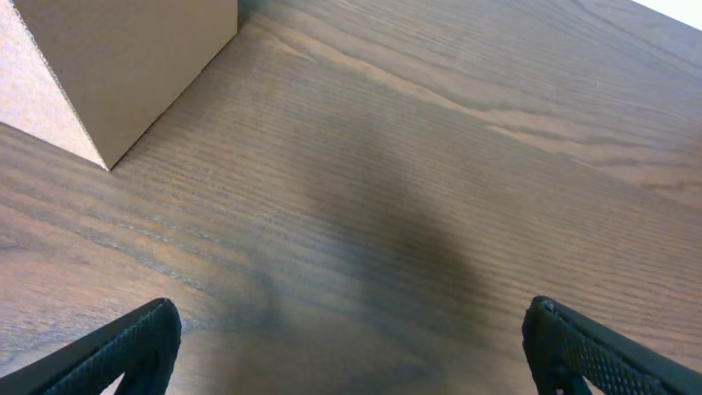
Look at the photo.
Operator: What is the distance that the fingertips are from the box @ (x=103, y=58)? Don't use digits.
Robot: Fifteen centimetres
